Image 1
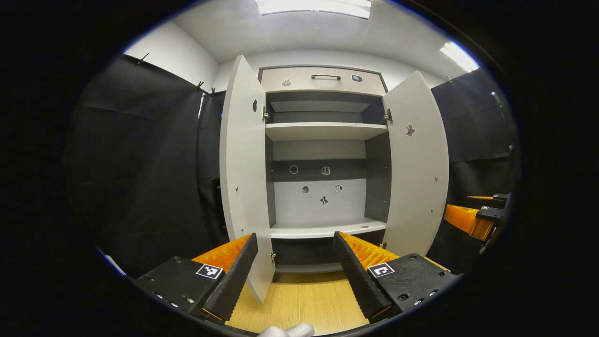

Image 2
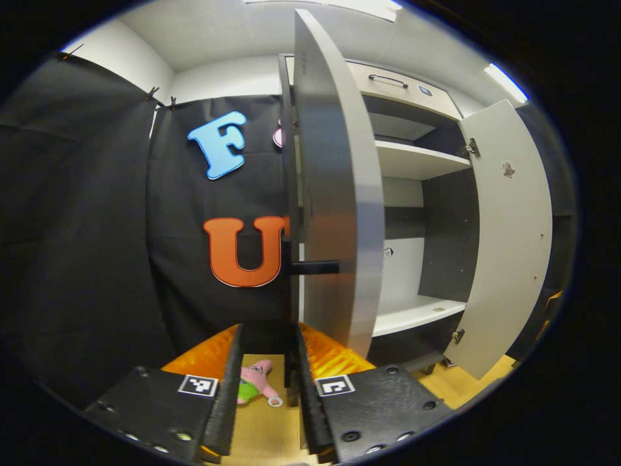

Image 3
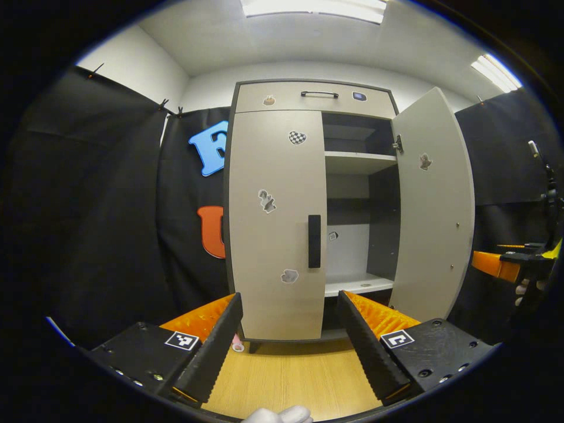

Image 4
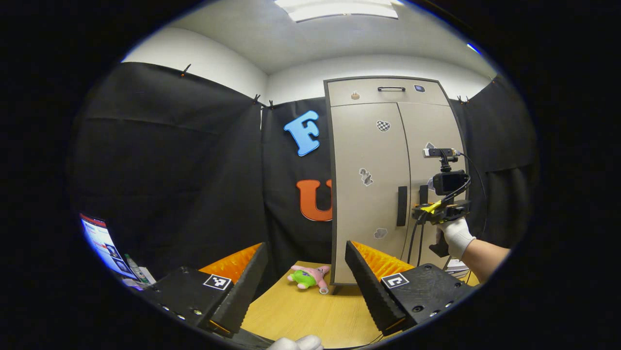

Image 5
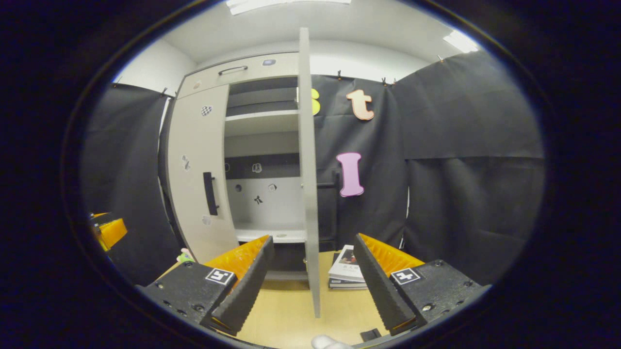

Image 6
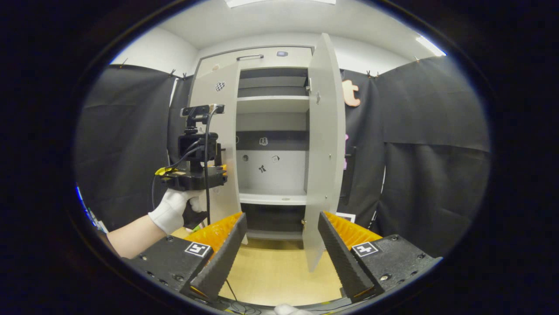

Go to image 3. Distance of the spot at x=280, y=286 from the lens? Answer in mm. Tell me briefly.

Depth: 466 millimetres.

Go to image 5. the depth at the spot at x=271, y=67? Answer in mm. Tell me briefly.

Approximately 369 millimetres.

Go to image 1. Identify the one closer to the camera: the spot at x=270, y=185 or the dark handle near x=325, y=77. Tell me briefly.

Closer: the dark handle near x=325, y=77

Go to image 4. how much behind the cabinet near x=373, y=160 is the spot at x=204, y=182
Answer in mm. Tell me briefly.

Around 168 millimetres deeper.

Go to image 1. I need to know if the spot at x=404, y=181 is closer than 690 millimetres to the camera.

yes

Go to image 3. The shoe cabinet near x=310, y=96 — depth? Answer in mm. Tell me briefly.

The camera is 457 millimetres from the shoe cabinet near x=310, y=96.

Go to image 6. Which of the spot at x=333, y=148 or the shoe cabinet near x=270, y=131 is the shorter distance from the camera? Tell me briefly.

the spot at x=333, y=148

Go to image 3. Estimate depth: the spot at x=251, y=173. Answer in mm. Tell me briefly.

The camera is 458 millimetres from the spot at x=251, y=173.

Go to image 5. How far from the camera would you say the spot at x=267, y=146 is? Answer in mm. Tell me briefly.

About 665 millimetres.

